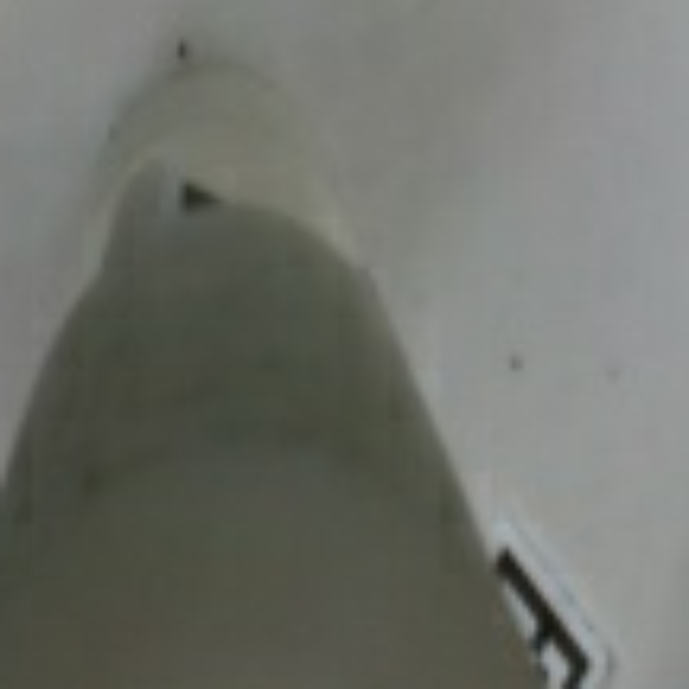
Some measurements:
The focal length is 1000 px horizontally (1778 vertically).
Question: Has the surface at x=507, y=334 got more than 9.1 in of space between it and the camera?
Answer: Nope

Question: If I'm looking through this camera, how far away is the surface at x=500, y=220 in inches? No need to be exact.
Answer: Roughly 6 in

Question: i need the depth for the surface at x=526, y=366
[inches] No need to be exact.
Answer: Roughly 6 in

